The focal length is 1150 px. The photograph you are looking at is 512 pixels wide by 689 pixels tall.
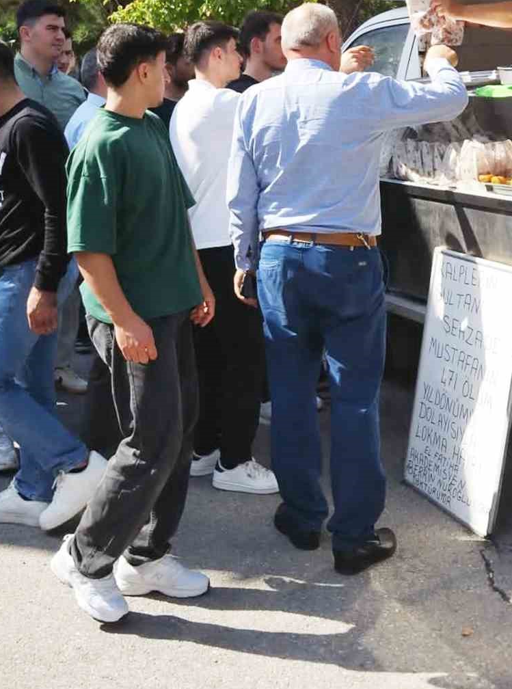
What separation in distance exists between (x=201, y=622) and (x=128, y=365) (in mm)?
925

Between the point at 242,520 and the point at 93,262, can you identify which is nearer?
the point at 93,262

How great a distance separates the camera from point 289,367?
4253 mm

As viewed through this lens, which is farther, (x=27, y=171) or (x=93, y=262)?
(x=27, y=171)

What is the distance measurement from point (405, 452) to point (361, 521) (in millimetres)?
1324

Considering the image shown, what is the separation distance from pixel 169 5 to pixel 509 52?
337 inches

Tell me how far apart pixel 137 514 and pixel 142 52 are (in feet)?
4.83

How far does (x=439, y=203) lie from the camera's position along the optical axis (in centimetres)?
500

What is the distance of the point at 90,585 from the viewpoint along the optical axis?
387 centimetres

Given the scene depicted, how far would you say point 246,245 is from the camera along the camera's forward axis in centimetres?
441

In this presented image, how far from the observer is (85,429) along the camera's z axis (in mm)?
5030

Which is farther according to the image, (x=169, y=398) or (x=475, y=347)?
(x=475, y=347)

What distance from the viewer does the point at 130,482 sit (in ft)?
12.1

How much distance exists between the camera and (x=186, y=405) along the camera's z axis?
390cm

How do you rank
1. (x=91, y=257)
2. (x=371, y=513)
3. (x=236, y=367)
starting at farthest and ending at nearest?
(x=236, y=367), (x=371, y=513), (x=91, y=257)

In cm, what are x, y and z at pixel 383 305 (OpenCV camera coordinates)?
(46, -14, 417)

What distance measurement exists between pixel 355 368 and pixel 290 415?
13.8 inches

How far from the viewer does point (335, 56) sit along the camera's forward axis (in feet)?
13.6

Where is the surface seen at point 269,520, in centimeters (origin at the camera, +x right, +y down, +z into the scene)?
(6, 72, 476)

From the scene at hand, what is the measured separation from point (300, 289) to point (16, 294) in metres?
1.17

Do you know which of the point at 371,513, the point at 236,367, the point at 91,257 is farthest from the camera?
the point at 236,367

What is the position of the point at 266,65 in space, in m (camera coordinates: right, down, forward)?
(0.05, -1.29, 5.34)

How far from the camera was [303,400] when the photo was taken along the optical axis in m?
4.30
